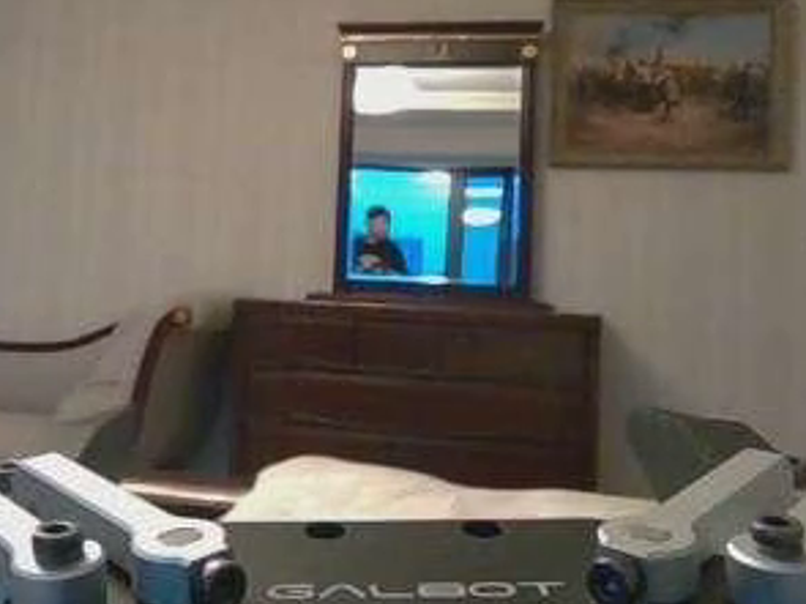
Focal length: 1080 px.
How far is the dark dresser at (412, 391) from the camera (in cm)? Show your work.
Actual size ~ 111.8 cm
Opposite edges: (233, 386), (596, 397)
Size in pixels = sqrt((596 - 233)**2 + (397 - 386)**2) = 363 px
Depth = focal length * actual size / size in pixels = 1080 * 111.8 / 363 = 332.6 cm
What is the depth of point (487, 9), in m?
3.833
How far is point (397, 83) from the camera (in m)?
3.847
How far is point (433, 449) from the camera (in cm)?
326.1
